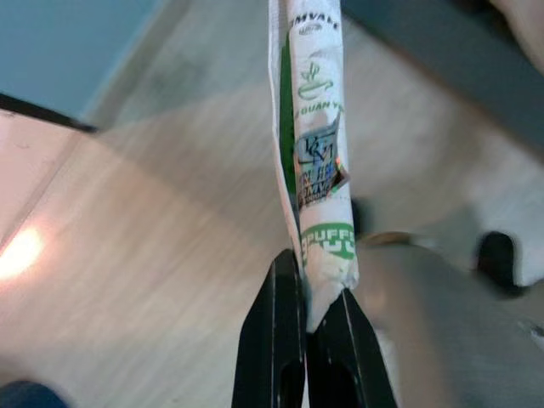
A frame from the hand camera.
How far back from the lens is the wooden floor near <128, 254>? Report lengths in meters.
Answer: Around 0.685 meters.
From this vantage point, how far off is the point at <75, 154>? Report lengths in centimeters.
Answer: Around 68.2 centimeters.
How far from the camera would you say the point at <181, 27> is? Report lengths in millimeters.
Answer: Around 633 millimeters.
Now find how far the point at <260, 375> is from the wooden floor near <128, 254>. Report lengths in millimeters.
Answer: Around 688 millimeters.
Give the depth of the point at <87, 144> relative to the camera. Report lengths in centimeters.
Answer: Around 67.1 centimeters.
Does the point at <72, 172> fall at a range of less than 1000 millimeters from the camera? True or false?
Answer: True.
